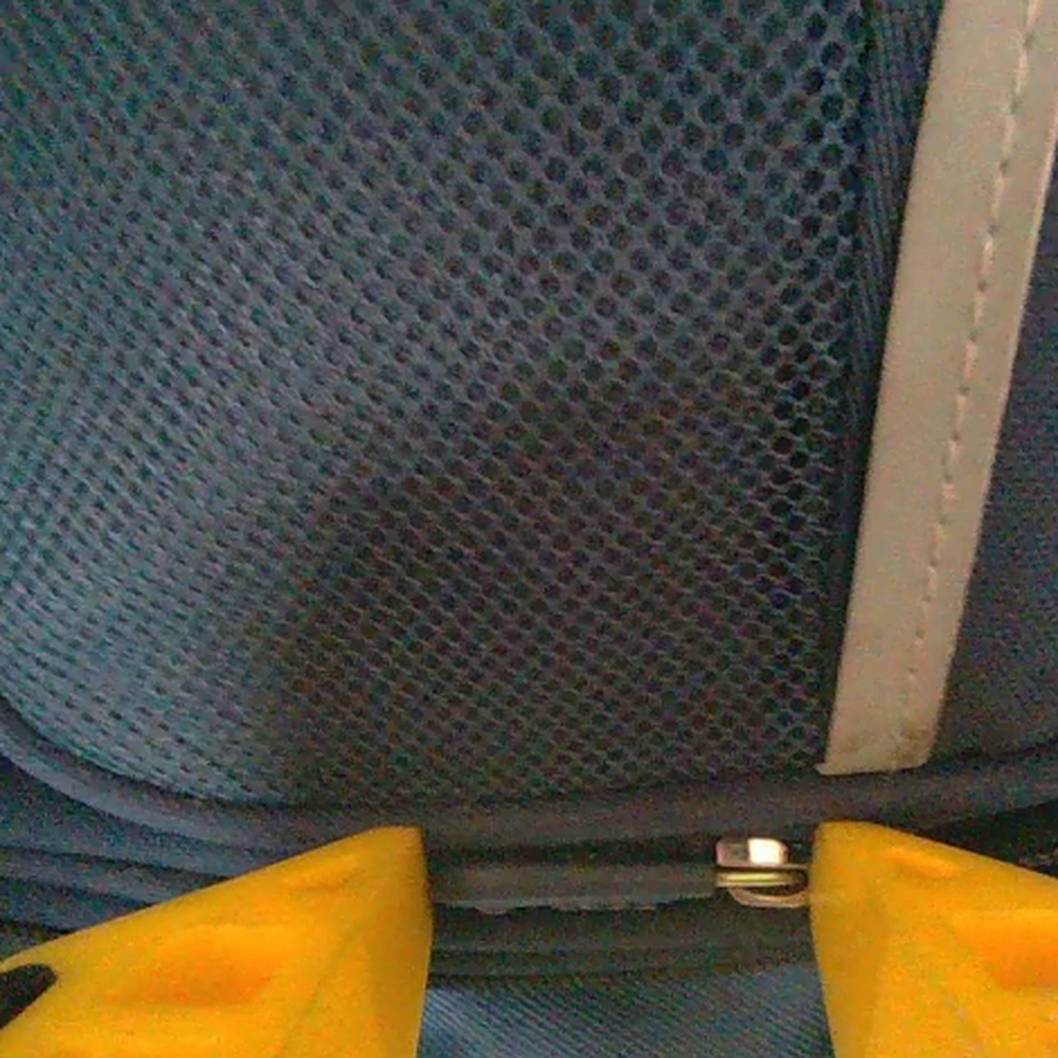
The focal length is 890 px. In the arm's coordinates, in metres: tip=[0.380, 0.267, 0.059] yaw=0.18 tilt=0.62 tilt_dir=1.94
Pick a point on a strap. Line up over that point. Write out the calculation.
Strap: at (1000, 50)
Spot straight below the gripper: (626, 870)
Error right in the image ~ 0.033 m
Error up in the image ~ 0.066 m
Image right, in the arm's axes = (cos(yaw), sin(yaw)) = (cos(0.18), sin(0.18)) = (0.984, 0.179)
Image up, in the arm's axes = (-sin(yaw), cos(yaw)) = (-0.179, 0.984)
Move = error right * image right + error up * image up = 0.033 * (0.984, 0.179) + 0.066 * (-0.179, 0.984) = (0.021, 0.071) m
Target = tip + move = (0.380, 0.267) + (0.021, 0.071) = (0.401, 0.338) m
Length of the move = sqrt(0.021**2 + 0.071**2) = 0.074 m
Lined up to begin with (within 0.02 m)? 0.074 >= 0.02, so no
